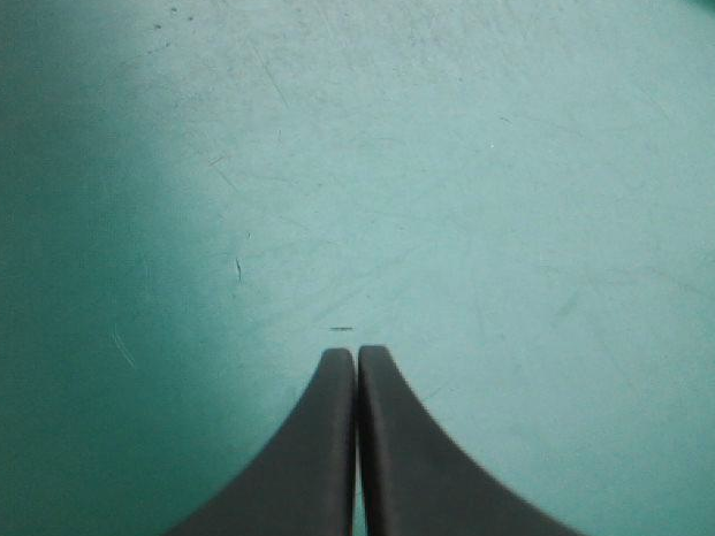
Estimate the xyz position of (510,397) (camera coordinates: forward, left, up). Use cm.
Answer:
(23.4, -6.2, -5.2)

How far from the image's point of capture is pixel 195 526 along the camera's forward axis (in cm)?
6.2

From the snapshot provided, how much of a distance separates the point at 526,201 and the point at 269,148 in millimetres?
122

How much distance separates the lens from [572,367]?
0.240m

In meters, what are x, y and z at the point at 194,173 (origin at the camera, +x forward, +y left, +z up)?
(0.256, 0.074, 0.043)

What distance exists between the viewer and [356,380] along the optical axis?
10.3cm

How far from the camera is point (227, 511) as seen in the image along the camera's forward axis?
2.58 inches

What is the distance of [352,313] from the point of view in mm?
240

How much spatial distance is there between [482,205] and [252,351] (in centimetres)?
12.2

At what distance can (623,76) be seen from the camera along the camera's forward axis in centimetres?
29.4

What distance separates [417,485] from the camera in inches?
2.78

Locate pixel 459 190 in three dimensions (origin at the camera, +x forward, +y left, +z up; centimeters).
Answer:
(26.5, -4.8, 3.6)

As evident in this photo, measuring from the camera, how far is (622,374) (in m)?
0.241

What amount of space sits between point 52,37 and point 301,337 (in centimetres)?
19.3

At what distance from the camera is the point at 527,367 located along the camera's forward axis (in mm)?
239

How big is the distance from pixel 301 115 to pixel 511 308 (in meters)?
0.133

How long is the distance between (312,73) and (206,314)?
131mm

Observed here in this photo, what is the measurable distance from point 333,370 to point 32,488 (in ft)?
0.542
